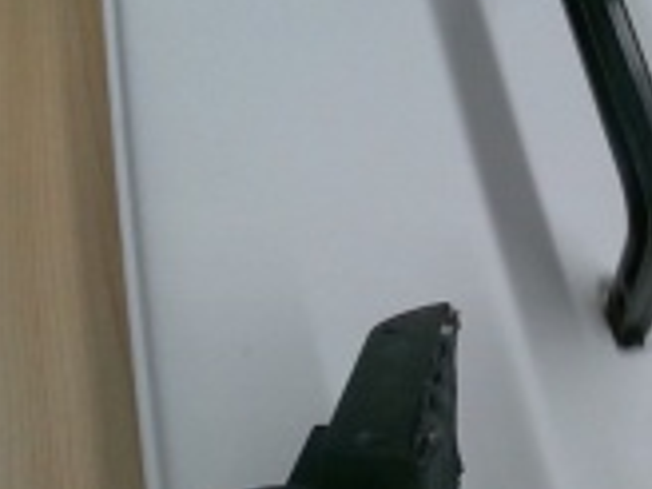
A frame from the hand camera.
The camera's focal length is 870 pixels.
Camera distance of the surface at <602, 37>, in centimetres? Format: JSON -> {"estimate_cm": 14.1}
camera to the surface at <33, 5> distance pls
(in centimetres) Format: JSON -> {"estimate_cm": 38.5}
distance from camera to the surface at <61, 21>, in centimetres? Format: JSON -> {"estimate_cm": 38.1}
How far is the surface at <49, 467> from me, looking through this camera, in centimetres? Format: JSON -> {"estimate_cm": 29.6}
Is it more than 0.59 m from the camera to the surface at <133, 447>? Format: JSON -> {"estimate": false}
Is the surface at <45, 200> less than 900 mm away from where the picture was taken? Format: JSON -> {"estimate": true}
